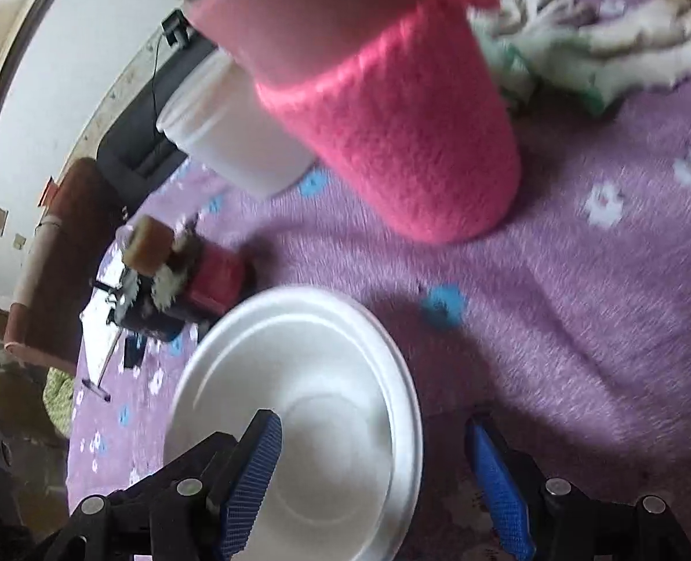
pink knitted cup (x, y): (395, 117)
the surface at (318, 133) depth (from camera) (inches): 4.1
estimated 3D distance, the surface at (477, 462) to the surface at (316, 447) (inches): 3.5
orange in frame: no
